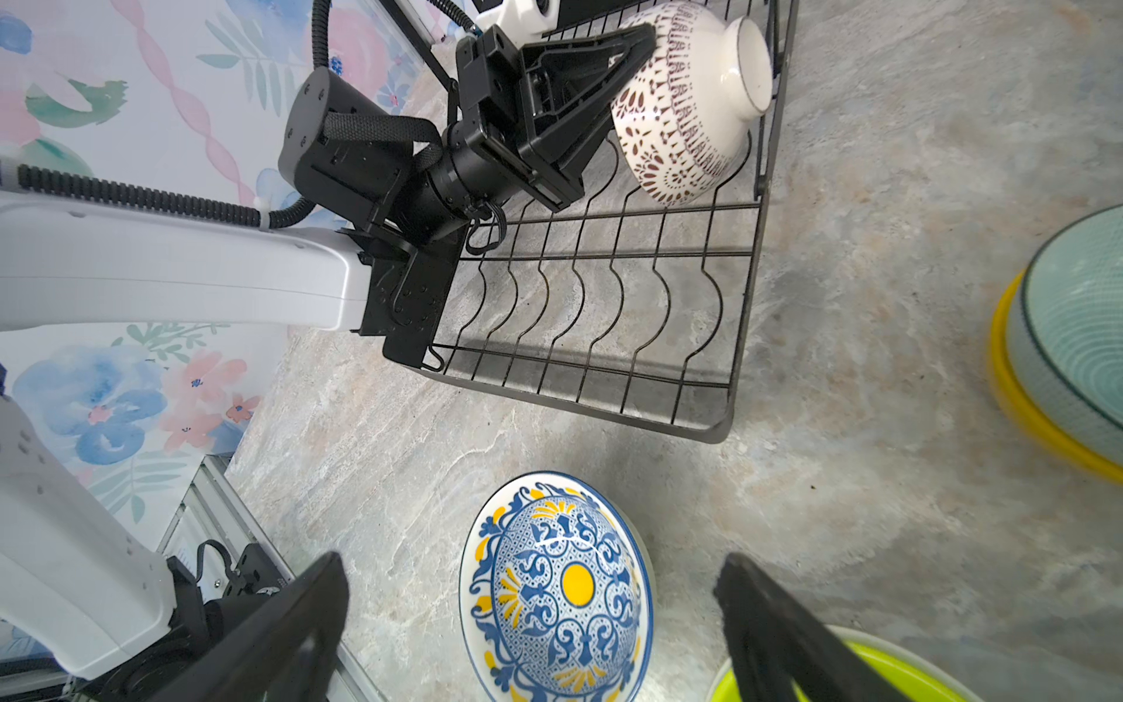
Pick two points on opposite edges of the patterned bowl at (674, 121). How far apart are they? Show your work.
Real size ≈ 8.3 cm
Edge pixels: (617, 96), (763, 114)
Apparent size = sqrt((763 - 617)^2 + (114 - 96)^2) = 147 px
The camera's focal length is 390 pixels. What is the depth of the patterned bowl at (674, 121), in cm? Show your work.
Distance = focal length * real size / apparent size = 390 * 8.3 / 147 = 22.0 cm
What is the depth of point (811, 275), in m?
0.28
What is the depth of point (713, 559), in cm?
25.3
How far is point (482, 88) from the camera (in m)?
0.23
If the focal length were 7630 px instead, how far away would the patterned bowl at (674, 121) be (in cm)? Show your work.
Distance = focal length * real size / apparent size = 7630 * 8.3 / 147 = 430.8 cm
